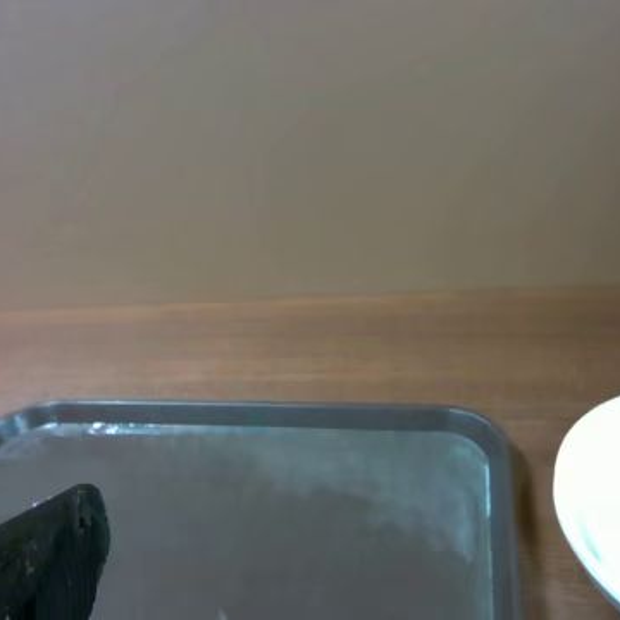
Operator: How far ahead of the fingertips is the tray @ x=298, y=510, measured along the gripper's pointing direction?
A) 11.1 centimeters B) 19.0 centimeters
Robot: B
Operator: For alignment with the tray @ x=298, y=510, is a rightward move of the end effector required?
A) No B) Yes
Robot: A
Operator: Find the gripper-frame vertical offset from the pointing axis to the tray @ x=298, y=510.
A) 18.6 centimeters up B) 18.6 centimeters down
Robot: B
